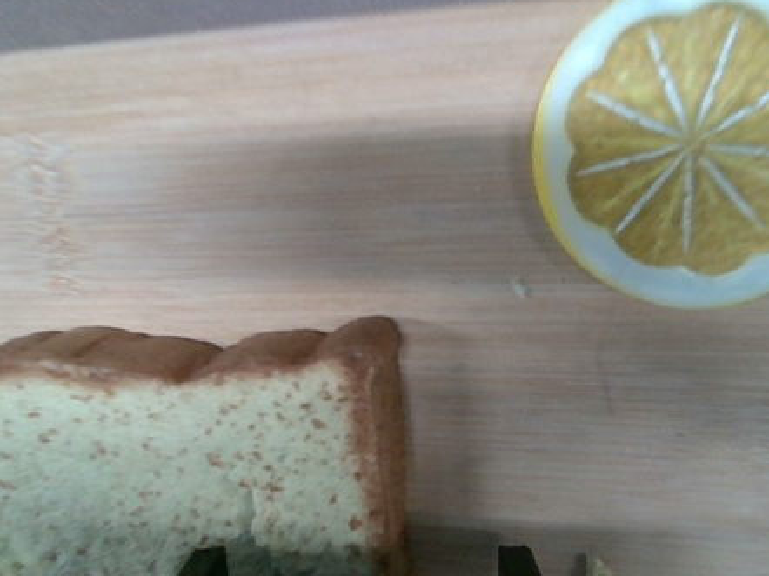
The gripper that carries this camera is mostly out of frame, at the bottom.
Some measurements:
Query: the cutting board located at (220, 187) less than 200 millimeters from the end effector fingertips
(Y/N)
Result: Y.
